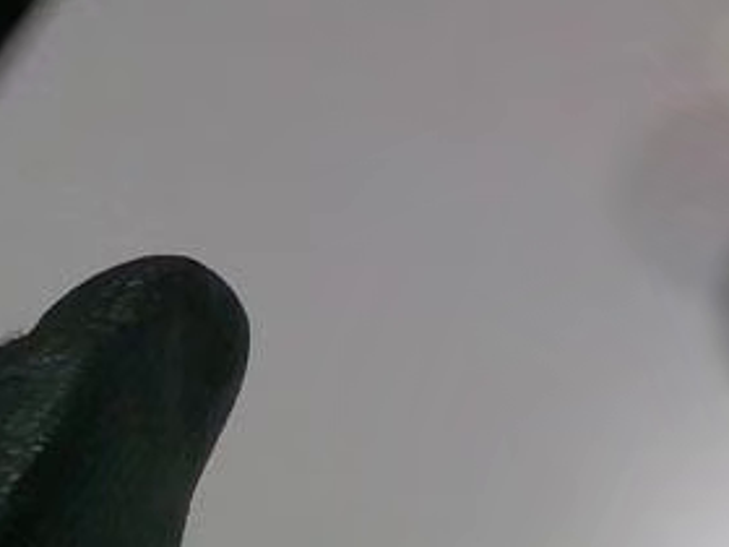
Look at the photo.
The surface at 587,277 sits 33.2 cm from the camera.
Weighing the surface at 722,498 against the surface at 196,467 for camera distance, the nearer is the surface at 196,467.
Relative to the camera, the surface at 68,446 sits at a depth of 7.1 cm.
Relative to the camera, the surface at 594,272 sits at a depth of 33.3 cm.
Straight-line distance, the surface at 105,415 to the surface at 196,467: 2.3 cm.
